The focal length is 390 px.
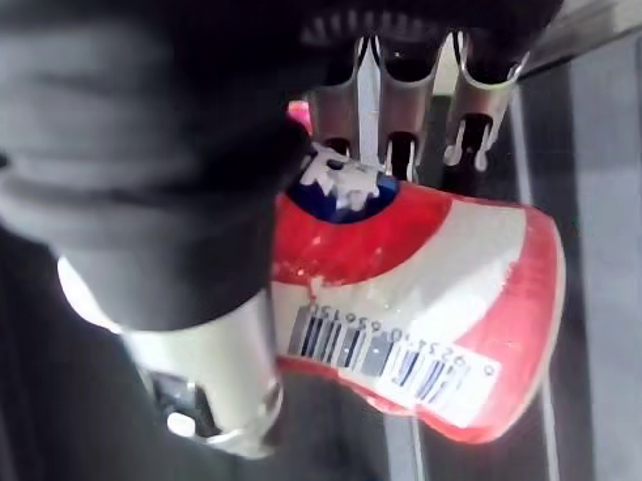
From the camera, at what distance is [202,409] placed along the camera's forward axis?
0.08 meters

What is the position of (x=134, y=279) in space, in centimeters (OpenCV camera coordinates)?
(-2.9, 0.6, 6.4)

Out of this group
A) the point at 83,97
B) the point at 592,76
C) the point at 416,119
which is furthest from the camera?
the point at 592,76

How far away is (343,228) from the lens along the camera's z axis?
0.10 m

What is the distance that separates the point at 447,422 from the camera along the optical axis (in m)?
0.09

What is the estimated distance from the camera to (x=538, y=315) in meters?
0.09

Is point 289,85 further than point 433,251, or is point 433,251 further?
point 433,251

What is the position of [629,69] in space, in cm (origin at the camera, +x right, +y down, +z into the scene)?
(39.5, -21.9, 49.4)

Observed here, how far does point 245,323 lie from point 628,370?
69.9 centimetres

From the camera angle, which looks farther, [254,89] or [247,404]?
[247,404]

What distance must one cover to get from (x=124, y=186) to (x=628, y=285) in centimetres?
67.4

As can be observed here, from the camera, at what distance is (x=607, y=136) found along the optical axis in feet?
1.75

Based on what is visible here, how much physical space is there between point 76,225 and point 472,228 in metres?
0.08

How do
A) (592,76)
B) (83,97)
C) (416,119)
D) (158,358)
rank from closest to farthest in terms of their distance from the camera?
1. (83,97)
2. (158,358)
3. (416,119)
4. (592,76)

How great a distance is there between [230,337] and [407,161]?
0.10 meters

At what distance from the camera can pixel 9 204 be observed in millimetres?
56

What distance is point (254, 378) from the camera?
82 mm

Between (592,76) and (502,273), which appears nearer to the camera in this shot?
(502,273)

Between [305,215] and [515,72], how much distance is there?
7.3cm

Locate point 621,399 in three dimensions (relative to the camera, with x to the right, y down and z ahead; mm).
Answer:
(449, 237, 589)

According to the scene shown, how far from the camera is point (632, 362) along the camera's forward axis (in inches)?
22.23

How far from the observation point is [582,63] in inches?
21.45

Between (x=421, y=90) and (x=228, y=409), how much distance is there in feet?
0.35
